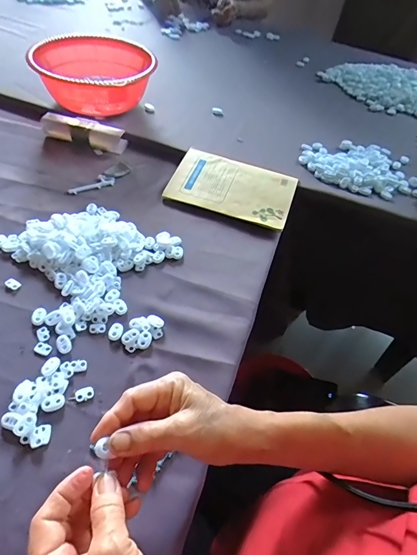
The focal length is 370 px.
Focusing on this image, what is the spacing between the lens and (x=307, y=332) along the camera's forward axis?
3.537 ft

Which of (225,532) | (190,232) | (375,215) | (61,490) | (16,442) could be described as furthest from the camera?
(375,215)

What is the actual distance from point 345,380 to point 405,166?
646mm

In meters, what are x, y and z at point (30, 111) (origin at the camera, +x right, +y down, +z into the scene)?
(-0.366, -0.341, 0.750)

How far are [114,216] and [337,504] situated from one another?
464 millimetres

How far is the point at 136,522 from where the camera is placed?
323 mm

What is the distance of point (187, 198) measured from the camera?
0.622 meters

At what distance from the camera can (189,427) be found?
27.0cm

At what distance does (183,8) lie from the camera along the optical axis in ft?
5.142

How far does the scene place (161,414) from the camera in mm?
293

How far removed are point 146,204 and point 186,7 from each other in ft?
4.601

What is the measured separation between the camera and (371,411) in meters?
0.345

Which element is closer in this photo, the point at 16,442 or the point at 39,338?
the point at 16,442

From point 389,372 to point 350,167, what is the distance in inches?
25.08

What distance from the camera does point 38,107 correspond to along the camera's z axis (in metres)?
0.751

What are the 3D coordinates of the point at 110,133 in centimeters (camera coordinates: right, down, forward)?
(-18.4, -27.0, 68.4)

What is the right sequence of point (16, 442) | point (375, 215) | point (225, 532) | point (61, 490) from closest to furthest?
point (61, 490) < point (16, 442) < point (225, 532) < point (375, 215)

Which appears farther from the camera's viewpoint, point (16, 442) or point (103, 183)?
point (103, 183)

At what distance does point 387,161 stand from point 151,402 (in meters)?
0.702

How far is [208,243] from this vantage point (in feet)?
1.863

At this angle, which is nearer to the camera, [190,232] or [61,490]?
[61,490]

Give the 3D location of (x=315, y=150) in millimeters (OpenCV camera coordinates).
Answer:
(220, -261, 750)

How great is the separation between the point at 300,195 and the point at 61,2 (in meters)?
1.173
